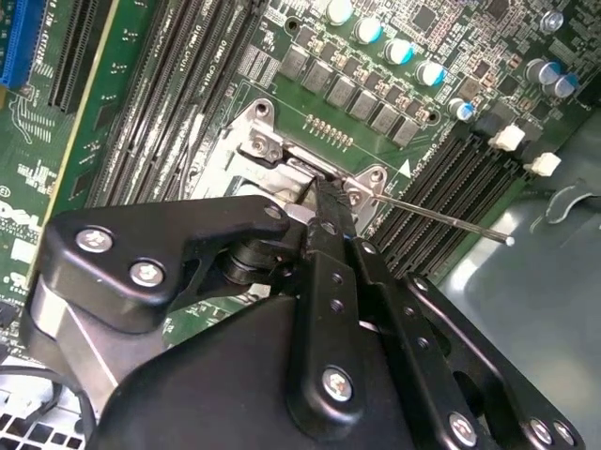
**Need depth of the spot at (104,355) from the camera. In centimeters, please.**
6.3 cm

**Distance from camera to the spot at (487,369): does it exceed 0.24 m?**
no

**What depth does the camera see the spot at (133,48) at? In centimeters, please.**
13.0 cm

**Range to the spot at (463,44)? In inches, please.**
5.6 in

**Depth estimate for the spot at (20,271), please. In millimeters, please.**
183 mm

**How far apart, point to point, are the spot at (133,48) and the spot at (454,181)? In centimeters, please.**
13.9 cm

